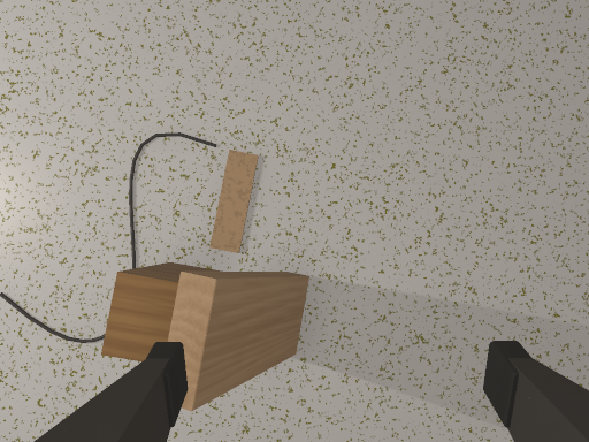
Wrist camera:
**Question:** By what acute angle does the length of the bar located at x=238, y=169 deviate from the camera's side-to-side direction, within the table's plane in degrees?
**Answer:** 79°.

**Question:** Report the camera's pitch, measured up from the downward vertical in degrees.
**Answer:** 3°.

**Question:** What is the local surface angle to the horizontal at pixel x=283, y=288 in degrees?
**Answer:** 69°.

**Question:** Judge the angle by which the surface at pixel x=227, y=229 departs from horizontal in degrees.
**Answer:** 0°.

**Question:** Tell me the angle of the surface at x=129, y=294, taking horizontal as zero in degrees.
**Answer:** 0°.

